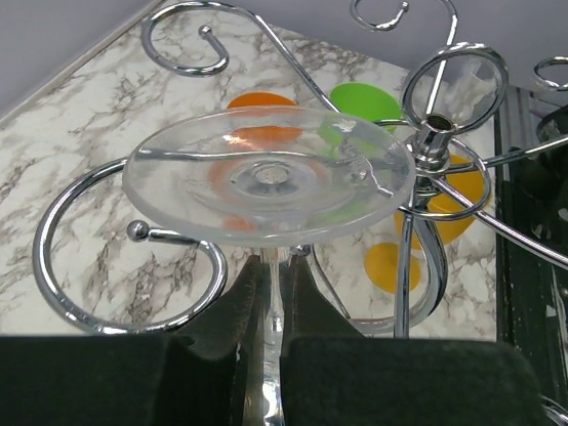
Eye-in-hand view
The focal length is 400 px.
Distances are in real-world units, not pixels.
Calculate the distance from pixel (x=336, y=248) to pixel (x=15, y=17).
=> I get 53.3 cm.
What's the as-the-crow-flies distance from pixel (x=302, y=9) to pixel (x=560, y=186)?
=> Roughly 59.9 cm.
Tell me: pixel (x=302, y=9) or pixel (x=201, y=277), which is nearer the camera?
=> Pixel (x=201, y=277), it seems.
